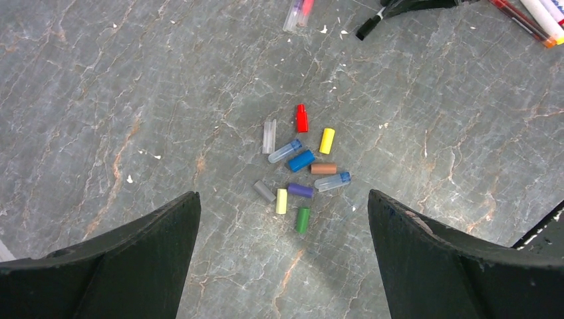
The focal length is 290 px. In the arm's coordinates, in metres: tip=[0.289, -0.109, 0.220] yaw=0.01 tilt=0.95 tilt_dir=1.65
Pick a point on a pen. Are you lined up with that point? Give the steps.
Pen: at (521, 18)
Going straight down, the gripper lands at: (299, 186)
Error right in the picture: about 0.271 m
Error up in the picture: about 0.202 m
Picture right, in the arm's axes = (cos(yaw), sin(yaw)) = (cos(0.01), sin(0.01)) = (1.000, 0.010)
Picture up, in the arm's axes = (-sin(yaw), cos(yaw)) = (-0.010, 1.000)
Move = error right * picture right + error up * picture up = 0.271 * (1.000, 0.010) + 0.202 * (-0.010, 1.000) = (0.269, 0.205) m
Goal = tip + move = (0.289, -0.109) + (0.269, 0.205) = (0.558, 0.096) m
Length of the move = sqrt(0.269^2 + 0.205^2) = 0.338 m
Lined up (within 0.02 m)? 0.338 >= 0.02, so no
